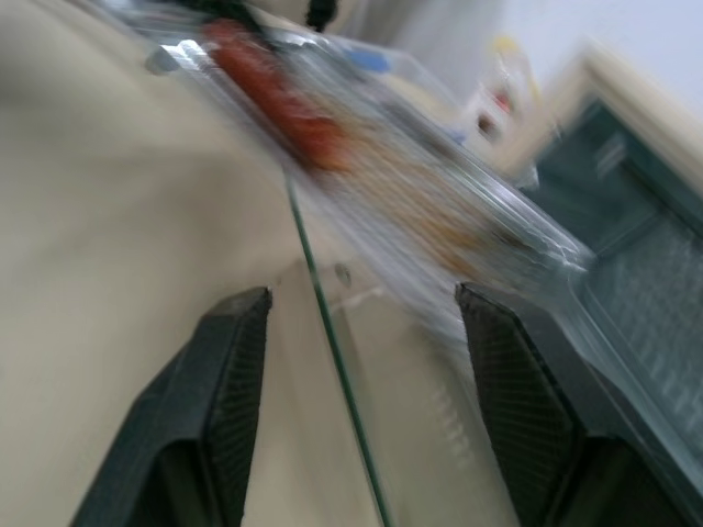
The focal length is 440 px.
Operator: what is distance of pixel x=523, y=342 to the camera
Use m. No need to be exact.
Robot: 0.07 m
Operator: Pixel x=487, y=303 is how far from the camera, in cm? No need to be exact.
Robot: 8 cm
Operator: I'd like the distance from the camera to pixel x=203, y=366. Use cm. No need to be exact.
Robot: 7 cm
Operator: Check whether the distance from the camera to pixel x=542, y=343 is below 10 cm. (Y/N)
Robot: Y
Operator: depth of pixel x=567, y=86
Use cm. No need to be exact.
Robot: 25 cm
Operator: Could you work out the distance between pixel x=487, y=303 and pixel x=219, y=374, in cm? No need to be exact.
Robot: 5 cm
